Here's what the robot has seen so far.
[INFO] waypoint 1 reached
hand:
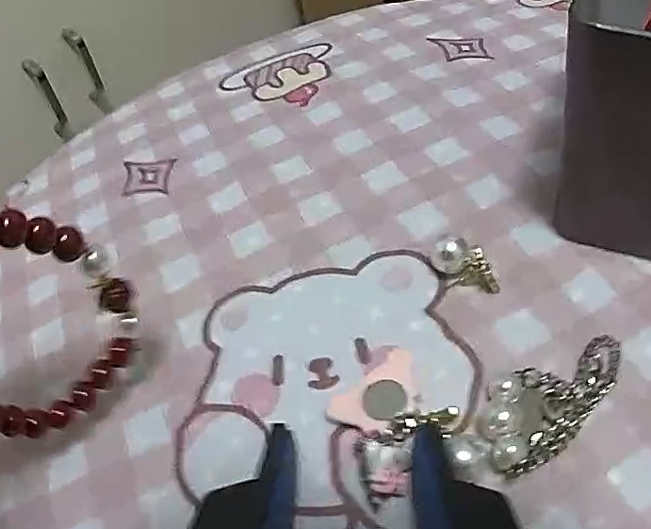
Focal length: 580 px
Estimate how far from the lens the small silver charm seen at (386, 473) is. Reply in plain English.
It's roughly 0.122 m from the lens.
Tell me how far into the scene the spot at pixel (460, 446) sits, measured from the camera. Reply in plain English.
Approximately 0.123 m.
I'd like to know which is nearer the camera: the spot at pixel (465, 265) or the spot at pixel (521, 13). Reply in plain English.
The spot at pixel (465, 265) is closer to the camera.
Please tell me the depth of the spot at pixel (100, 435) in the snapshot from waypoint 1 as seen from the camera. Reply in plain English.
Its depth is about 0.141 m.
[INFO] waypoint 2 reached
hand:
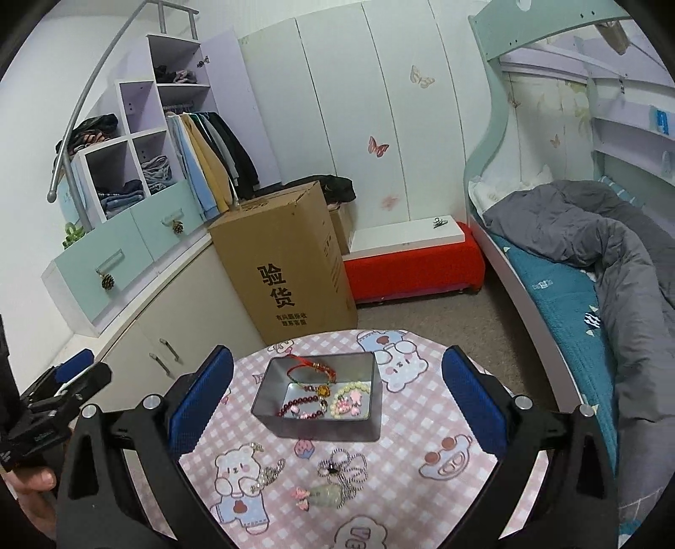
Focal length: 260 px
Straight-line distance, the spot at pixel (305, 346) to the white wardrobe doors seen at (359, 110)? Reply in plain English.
Around 1.342 m, point to point.
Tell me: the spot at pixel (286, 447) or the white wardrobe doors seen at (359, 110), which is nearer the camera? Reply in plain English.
The spot at pixel (286, 447), I think.
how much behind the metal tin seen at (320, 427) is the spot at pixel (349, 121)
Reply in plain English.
Close to 1.048 m.
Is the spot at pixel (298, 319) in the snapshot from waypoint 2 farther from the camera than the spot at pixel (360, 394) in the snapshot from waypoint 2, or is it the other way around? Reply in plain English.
The spot at pixel (298, 319) in the snapshot from waypoint 2, it's more distant.
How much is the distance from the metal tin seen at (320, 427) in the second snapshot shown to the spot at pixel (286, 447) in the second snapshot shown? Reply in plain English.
They're about 0.079 m apart.
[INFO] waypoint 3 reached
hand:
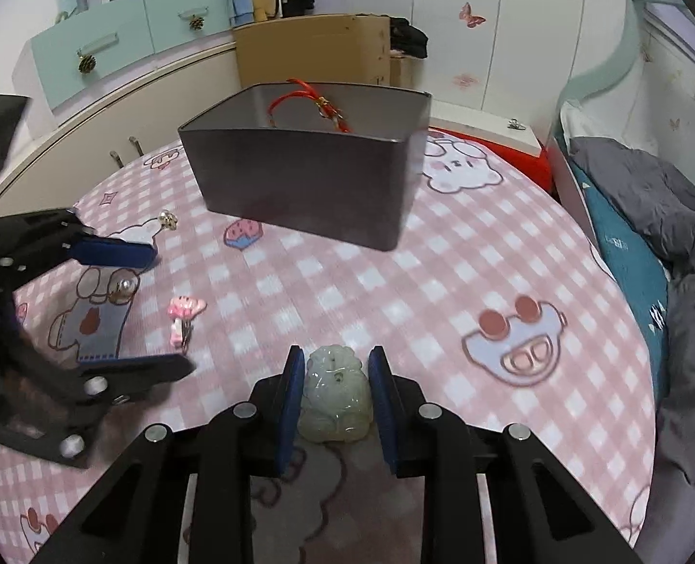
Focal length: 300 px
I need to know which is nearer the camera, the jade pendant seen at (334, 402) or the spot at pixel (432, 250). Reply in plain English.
The jade pendant seen at (334, 402), it seems.
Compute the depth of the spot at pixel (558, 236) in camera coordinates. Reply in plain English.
0.175 m or so.
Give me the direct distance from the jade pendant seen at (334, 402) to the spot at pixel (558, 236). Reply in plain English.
Around 0.189 m.
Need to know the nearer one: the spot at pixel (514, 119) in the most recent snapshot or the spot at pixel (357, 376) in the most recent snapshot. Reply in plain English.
The spot at pixel (357, 376) in the most recent snapshot, by the look of it.
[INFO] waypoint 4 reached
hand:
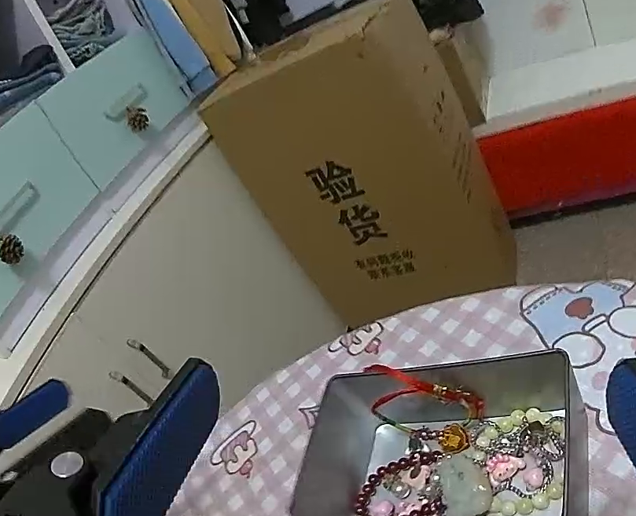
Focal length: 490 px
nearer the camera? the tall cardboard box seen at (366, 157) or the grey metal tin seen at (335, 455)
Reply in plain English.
The grey metal tin.
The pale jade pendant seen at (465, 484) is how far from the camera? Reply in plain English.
0.248 m.
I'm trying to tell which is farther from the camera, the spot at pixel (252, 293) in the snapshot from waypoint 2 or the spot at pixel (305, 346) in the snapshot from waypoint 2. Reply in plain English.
That's the spot at pixel (252, 293) in the snapshot from waypoint 2.
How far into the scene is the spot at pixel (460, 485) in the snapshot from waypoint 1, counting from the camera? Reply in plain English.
Roughly 0.097 m from the viewpoint.
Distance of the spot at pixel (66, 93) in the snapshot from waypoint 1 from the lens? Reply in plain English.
Approximately 0.645 m.
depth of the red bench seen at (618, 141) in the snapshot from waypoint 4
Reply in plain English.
It's about 1.051 m away.
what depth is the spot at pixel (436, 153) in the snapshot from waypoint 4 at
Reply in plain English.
That's 0.893 m.
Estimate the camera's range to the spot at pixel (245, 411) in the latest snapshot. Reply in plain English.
0.410 m, roughly.
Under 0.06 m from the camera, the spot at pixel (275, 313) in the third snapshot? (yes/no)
no
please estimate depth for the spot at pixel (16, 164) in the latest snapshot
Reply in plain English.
The camera is 0.762 m from the spot at pixel (16, 164) in the latest snapshot.
